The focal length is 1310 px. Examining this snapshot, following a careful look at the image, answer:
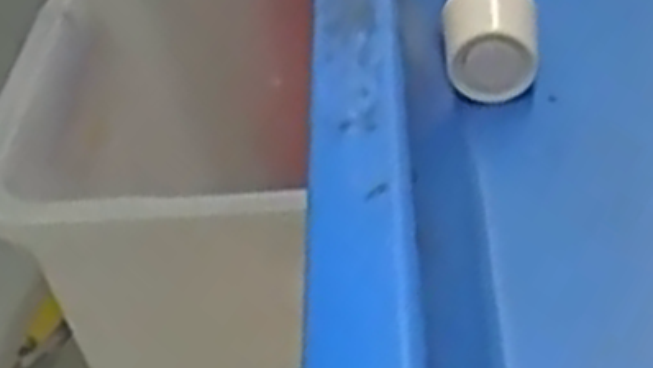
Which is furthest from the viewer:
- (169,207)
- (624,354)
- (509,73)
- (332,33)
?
(169,207)

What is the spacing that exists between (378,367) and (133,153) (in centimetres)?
112.3

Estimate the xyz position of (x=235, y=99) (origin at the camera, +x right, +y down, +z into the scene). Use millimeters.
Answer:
(-88, -82, 1286)

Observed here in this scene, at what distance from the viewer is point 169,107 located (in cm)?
129.1

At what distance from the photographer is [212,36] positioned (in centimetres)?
129.3

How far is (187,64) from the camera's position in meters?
1.301

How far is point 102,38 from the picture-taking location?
1301 mm

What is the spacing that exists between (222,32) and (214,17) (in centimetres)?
1.7

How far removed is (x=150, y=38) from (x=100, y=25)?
0.049 metres

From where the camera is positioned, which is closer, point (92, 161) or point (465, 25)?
point (465, 25)

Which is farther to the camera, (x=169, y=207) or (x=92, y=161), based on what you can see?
(x=92, y=161)

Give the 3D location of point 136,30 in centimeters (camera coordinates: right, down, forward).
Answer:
(-18.4, -15.0, 130.0)

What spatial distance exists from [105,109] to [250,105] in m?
0.141

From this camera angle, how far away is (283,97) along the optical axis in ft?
4.118

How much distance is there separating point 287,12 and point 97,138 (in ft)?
0.728

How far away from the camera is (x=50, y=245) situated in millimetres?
904

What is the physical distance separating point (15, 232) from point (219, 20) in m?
0.437

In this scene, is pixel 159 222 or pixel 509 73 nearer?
pixel 509 73

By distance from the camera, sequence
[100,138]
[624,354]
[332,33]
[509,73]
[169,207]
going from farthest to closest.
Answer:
[100,138], [169,207], [509,73], [332,33], [624,354]

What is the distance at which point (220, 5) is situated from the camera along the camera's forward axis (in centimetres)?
129.1

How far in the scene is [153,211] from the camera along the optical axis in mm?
877

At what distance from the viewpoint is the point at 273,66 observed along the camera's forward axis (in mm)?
1273

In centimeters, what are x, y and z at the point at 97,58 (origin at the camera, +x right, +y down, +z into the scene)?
(-22.2, -12.3, 130.5)
